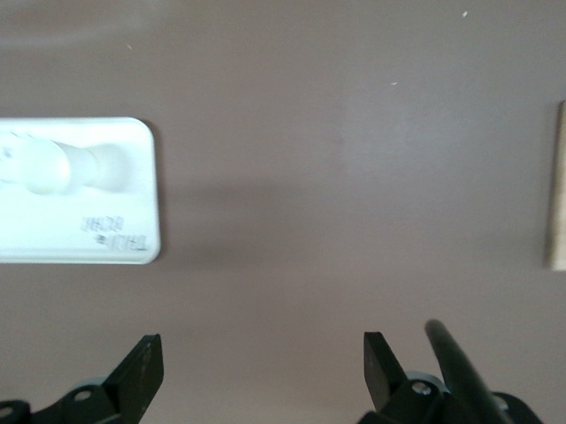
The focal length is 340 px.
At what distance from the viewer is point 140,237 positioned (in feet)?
1.742

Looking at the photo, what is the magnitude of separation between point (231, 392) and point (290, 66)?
0.520 metres

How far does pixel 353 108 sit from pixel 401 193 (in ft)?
0.464

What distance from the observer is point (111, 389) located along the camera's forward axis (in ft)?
0.369

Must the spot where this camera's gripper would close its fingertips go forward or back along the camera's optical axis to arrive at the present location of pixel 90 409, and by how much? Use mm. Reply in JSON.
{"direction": "back", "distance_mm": 68}

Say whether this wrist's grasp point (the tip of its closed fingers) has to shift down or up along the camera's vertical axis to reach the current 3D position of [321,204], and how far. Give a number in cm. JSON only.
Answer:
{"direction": "up", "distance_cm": 7.3}

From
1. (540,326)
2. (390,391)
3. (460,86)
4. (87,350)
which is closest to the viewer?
(390,391)

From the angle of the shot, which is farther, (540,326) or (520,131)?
(540,326)

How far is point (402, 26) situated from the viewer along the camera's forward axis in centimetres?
46.7

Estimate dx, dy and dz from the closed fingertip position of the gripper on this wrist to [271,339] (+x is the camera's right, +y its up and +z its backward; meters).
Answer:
(-0.012, -0.142, -0.380)

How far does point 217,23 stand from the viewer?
48.1cm

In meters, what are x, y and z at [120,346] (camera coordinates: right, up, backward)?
(-0.273, -0.222, -0.563)

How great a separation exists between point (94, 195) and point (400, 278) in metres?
0.487

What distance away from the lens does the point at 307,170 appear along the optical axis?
0.503 metres

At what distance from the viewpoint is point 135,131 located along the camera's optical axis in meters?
0.507

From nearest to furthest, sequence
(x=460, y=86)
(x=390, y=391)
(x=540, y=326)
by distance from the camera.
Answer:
(x=390, y=391), (x=460, y=86), (x=540, y=326)

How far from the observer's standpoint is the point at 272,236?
520mm

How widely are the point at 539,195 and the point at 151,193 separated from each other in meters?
0.569

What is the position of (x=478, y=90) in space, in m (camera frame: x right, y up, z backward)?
(0.270, 0.171, -0.473)

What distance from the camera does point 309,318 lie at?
0.535m

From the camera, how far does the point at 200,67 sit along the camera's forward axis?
1.612 feet

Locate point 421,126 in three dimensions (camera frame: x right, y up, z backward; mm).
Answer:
(194, 123, -484)

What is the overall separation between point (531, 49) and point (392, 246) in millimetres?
327

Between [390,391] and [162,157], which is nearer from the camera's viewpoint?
[390,391]

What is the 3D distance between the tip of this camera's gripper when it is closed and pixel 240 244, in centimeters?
36.6

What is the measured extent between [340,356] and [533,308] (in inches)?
11.84
